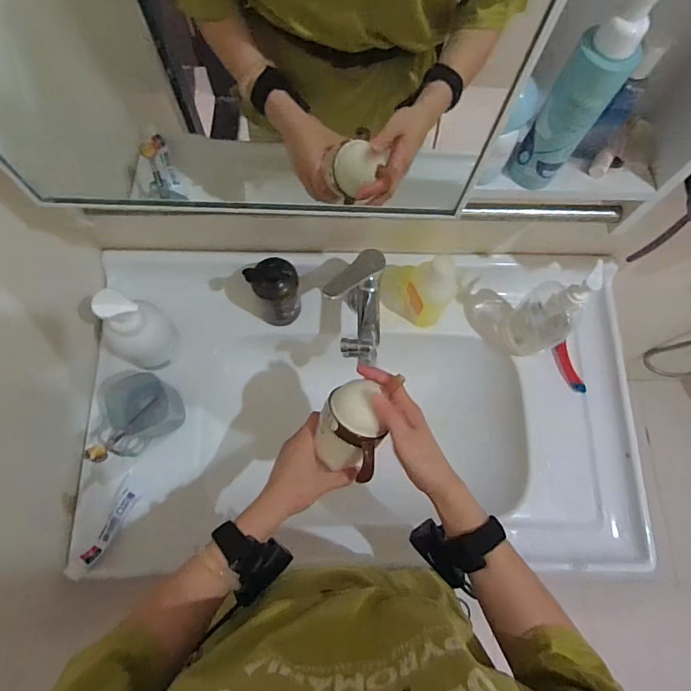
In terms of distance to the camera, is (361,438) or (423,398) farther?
(423,398)

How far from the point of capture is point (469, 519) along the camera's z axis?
0.454 m

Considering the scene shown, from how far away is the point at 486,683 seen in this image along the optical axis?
28.5 cm

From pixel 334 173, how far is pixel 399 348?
0.287 metres

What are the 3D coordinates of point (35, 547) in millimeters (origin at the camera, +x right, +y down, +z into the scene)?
(-387, 253, 559)

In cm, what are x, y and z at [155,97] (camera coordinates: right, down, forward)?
(-37.2, -48.6, 87.7)

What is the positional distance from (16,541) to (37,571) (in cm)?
5.2

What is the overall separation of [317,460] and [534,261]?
501 millimetres

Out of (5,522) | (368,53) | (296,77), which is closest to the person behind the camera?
(5,522)

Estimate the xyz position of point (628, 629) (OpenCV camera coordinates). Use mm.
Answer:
(860, 862, 1358)

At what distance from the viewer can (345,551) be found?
596 millimetres

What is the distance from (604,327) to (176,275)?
67.2 cm

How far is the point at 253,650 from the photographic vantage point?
357mm

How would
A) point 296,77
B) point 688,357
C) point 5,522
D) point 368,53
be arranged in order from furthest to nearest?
point 688,357
point 296,77
point 368,53
point 5,522

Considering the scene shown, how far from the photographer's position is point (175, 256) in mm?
692

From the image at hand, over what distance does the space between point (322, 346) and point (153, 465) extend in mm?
325

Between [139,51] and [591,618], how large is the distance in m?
1.851

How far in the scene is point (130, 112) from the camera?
0.810 metres

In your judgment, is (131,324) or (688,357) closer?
(131,324)

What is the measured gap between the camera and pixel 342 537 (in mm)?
629

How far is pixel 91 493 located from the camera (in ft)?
2.018

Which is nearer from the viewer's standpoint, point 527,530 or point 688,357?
point 527,530

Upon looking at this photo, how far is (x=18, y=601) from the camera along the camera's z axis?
0.530m
